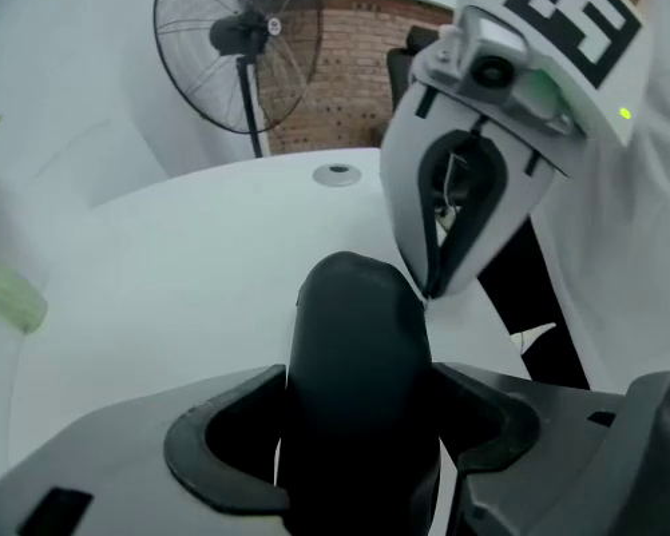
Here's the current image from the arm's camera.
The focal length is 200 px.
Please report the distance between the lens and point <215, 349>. 13.1 centimetres
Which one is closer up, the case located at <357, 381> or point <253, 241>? the case located at <357, 381>
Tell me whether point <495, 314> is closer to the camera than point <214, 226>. yes
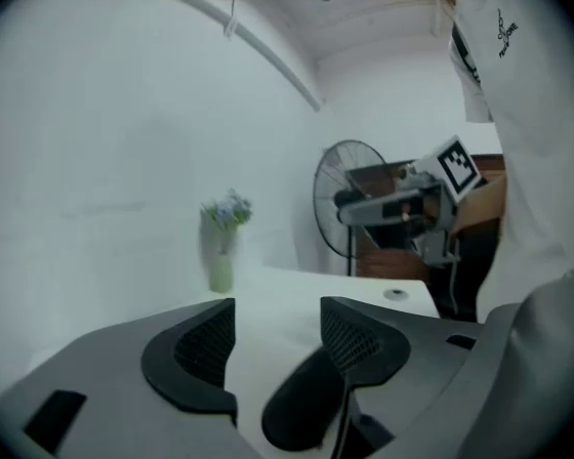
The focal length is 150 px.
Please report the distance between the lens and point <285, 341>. 24.8 centimetres
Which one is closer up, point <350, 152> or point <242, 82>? point <242, 82>
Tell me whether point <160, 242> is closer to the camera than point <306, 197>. yes
